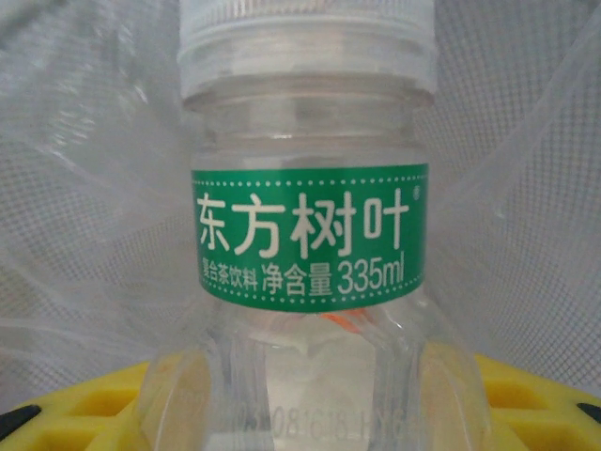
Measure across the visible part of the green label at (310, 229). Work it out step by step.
True size ≈ 2.6 cm
Endpoints: (309, 168), (313, 312)
Size in the image = √((313 - 309)² + (312 - 168)²) = 144 px
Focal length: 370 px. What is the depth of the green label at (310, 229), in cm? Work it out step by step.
Depth = focal length · true size / size in the image = 370 · 2.6 / 144 = 6.7 cm
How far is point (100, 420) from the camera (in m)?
0.06
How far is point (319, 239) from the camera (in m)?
0.07
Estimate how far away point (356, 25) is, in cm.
6.8
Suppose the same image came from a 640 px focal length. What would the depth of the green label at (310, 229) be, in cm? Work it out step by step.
Depth = focal length · true size / size in the image = 640 · 2.6 / 144 = 11.6 cm
